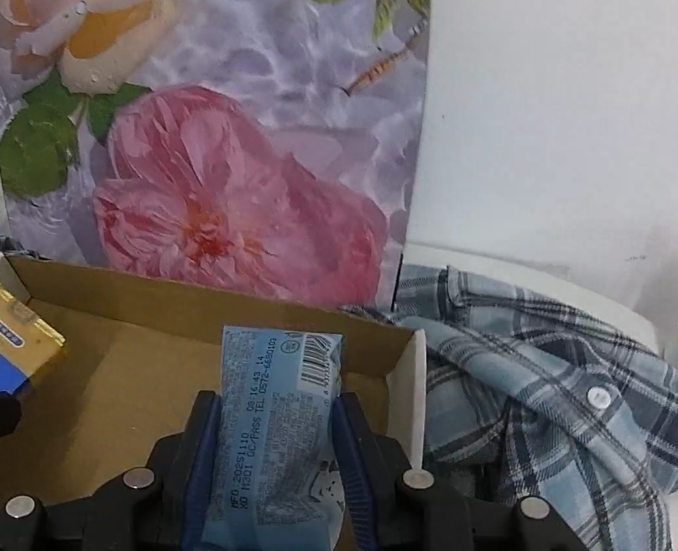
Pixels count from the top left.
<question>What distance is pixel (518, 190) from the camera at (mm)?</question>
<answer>That's 249 mm.</answer>
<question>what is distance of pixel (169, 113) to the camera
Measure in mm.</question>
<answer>Looks like 181 mm.</answer>
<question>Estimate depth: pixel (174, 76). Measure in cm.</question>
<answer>About 17.2 cm from the camera.</answer>
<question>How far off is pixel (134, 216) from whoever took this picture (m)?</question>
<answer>About 0.214 m.</answer>
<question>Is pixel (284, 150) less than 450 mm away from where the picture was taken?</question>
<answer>yes</answer>
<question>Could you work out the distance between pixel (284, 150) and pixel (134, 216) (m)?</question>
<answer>Roughly 0.103 m in a straight line.</answer>
